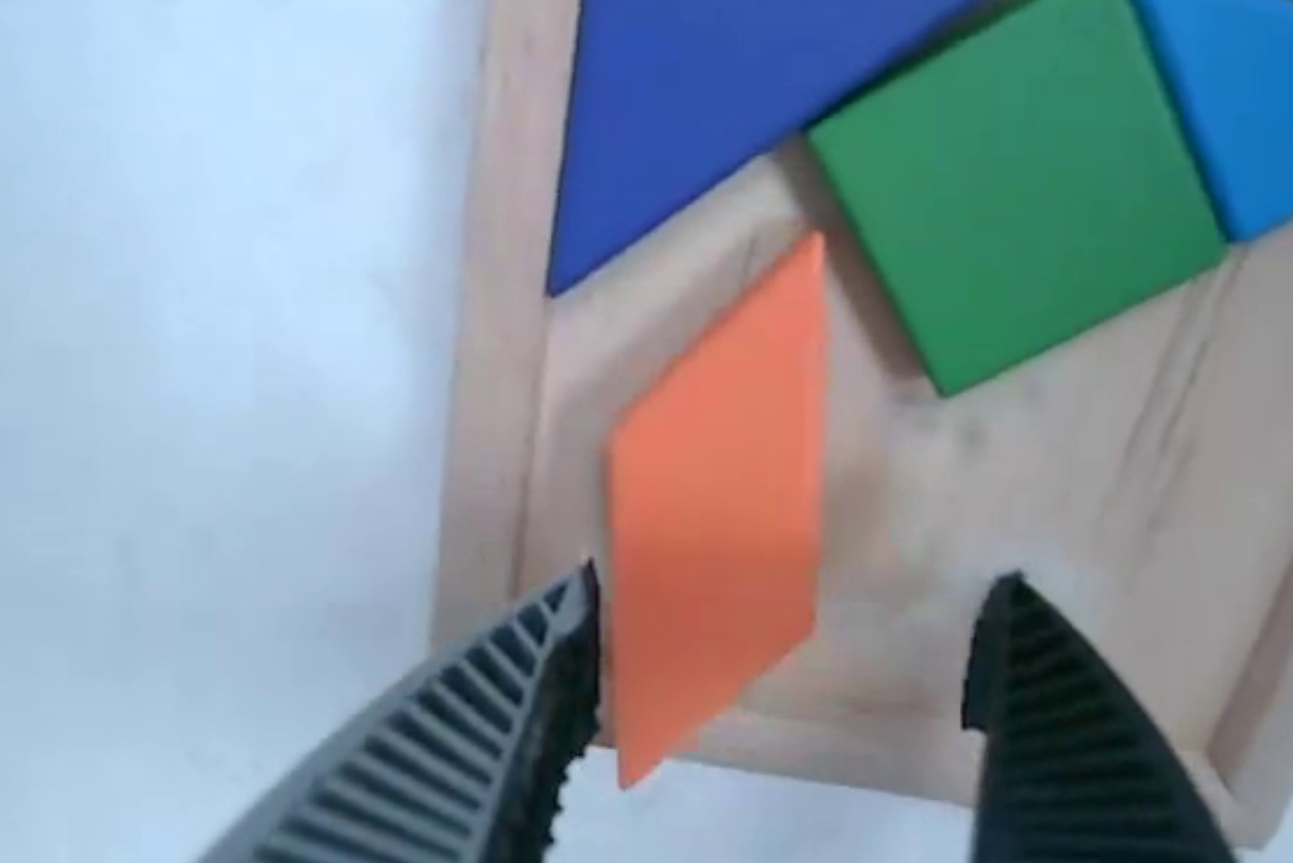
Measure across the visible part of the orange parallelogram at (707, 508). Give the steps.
Physical size ≈ 2.6 cm
Edge pixels: (608, 505), (820, 512)
Apparent size = √((820 - 608)² + (512 - 505)²) = 212 px
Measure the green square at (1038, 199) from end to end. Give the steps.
Physical size ≈ 3.5 cm
Edge pixels: (956, 42), (1102, 320)
Apparent size = √((1102 - 956)² + (320 - 42)²) = 314 px
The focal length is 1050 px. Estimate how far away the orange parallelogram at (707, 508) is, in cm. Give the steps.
Depth = focal length × physical size / apparent size = 1050 × 2.6 / 212 = 12.9 cm
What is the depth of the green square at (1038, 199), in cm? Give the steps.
Depth = focal length × physical size / apparent size = 1050 × 3.5 / 314 = 11.7 cm
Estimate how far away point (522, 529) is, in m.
0.141
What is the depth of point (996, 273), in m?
0.116
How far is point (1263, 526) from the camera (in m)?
0.137
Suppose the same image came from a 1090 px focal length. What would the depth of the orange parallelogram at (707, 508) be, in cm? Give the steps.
Depth = focal length × physical size / apparent size = 1090 × 2.6 / 212 = 13.4 cm
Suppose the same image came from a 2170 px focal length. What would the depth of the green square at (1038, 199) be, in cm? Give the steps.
Depth = focal length × physical size / apparent size = 2170 × 3.5 / 314 = 24.2 cm
